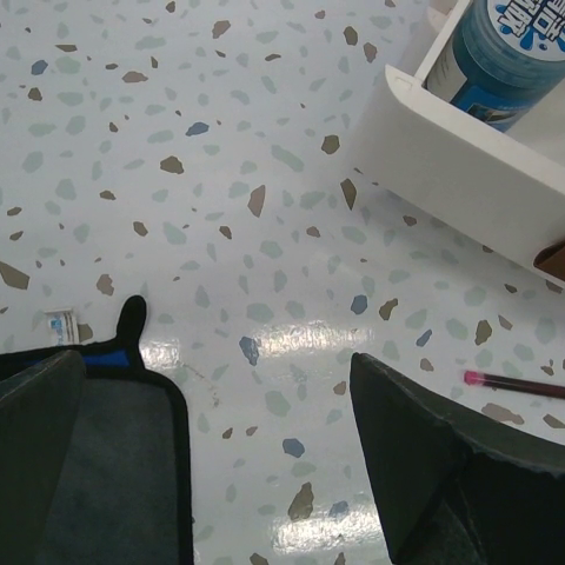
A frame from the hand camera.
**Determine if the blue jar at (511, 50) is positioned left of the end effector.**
No

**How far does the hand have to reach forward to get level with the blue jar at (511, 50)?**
0.16 metres.

